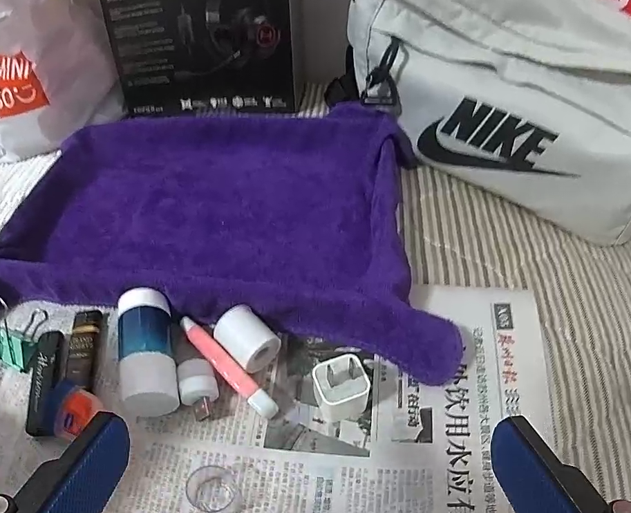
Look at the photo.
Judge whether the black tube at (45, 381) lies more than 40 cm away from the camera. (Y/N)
N
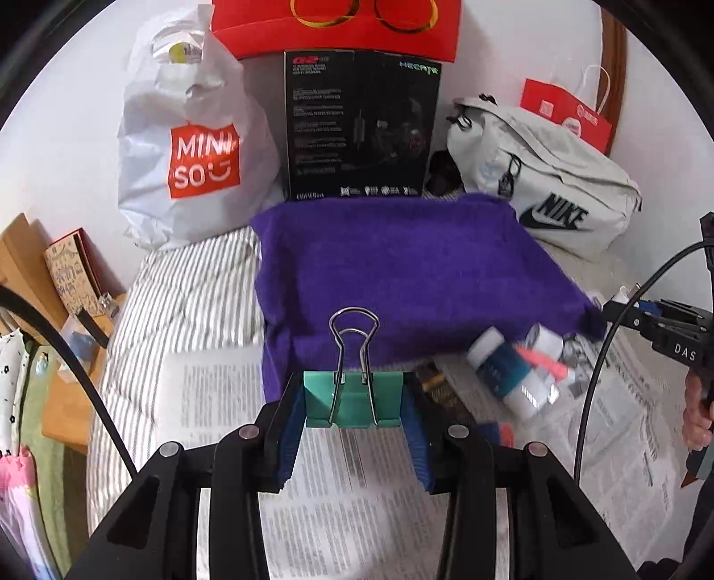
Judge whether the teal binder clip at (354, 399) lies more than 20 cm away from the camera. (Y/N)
N
